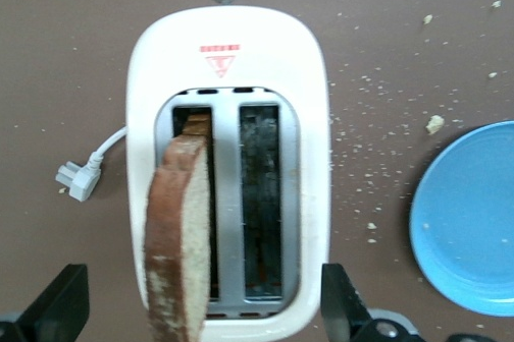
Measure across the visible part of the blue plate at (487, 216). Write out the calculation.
True size ~ 18.8 cm
Edges: (481, 127), (481, 312)
Size in pixels = 312 - 127 = 185 px
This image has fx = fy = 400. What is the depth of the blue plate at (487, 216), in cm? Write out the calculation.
Distance from the camera = focal length * true size / size in pixels = 400 * 18.8 / 185 = 40.6 cm
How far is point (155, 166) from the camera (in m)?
0.24
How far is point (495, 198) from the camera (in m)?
0.40
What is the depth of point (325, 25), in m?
0.39
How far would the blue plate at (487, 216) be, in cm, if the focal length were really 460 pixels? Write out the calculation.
Distance from the camera = focal length * true size / size in pixels = 460 * 18.8 / 185 = 46.7 cm
